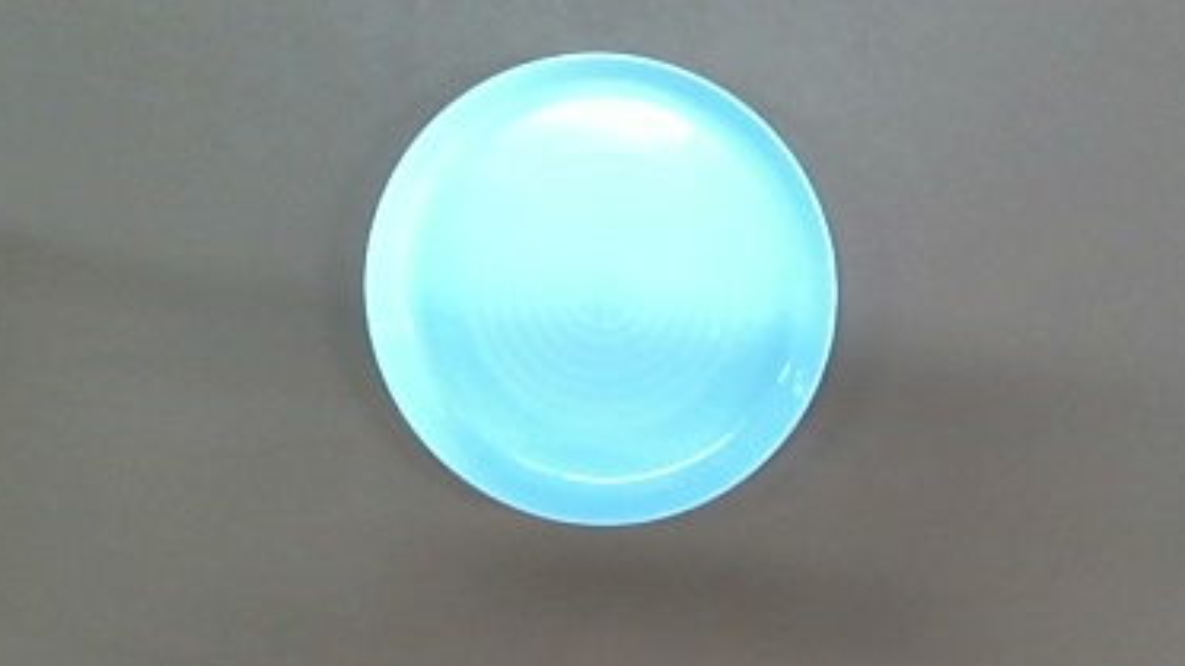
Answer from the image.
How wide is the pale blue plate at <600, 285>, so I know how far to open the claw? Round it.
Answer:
19 cm
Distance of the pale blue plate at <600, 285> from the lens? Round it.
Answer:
50 cm
